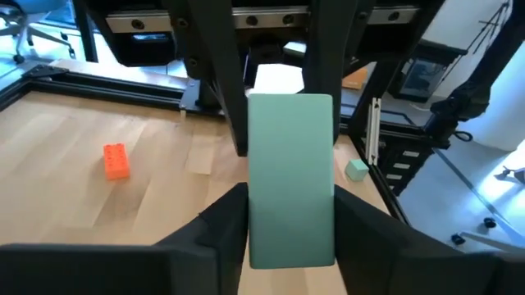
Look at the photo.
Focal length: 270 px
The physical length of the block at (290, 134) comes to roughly 6.0 cm.
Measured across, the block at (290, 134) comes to 3.0 cm.
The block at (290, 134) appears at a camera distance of 9.4 cm.
